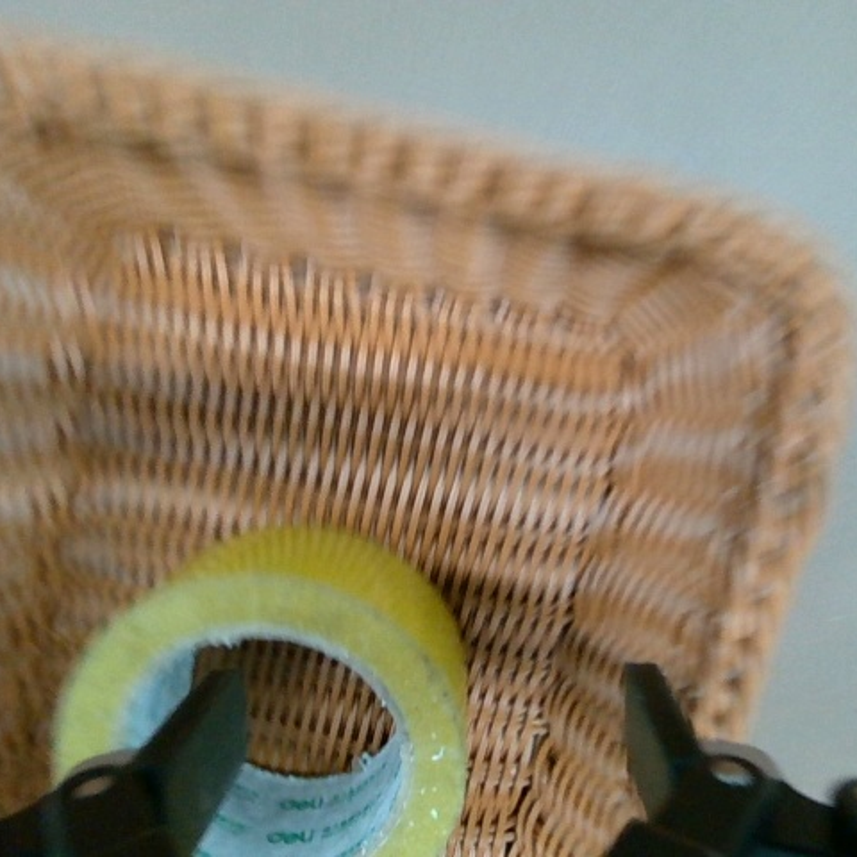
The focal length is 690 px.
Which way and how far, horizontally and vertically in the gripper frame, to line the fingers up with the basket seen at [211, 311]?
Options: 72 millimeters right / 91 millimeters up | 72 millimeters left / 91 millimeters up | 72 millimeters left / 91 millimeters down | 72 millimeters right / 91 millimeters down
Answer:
72 millimeters left / 91 millimeters up
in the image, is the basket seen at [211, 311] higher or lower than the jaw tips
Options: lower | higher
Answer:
higher
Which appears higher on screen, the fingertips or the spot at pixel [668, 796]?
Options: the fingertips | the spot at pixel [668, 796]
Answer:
the fingertips
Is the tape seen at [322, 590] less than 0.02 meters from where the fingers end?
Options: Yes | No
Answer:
No
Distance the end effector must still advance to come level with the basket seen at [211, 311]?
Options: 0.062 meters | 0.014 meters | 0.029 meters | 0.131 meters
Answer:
0.062 meters
